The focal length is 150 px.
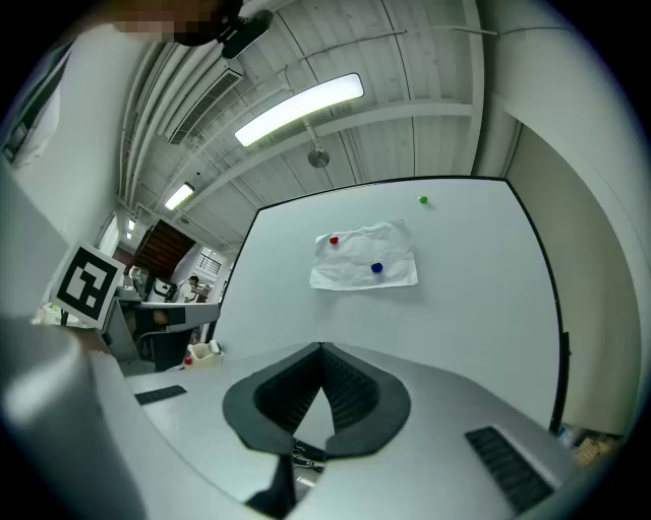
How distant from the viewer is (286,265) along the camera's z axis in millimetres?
551

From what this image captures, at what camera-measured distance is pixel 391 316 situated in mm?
348

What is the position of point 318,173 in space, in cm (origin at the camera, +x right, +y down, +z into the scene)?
(-7.8, -111.3, 175.1)

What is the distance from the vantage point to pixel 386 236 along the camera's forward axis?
453mm

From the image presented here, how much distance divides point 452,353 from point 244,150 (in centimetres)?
232.5

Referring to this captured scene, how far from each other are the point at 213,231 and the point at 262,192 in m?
1.840

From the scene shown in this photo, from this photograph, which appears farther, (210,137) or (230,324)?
(210,137)

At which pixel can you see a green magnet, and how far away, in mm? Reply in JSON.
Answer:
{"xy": [423, 200], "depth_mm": 453}

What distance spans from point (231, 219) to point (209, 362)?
281.3 centimetres

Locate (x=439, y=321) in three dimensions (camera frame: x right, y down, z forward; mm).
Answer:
(269, 139, 299)

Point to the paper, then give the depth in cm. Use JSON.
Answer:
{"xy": [367, 256], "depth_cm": 44.6}

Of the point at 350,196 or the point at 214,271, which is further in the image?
the point at 214,271

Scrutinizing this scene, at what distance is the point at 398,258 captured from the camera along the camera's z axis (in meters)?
0.407

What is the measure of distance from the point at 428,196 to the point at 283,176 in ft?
6.050

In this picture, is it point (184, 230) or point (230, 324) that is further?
point (184, 230)

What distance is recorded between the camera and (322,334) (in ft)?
1.270

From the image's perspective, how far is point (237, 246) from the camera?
3401 millimetres

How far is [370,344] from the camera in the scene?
0.335m

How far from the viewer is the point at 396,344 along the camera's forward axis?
314 mm
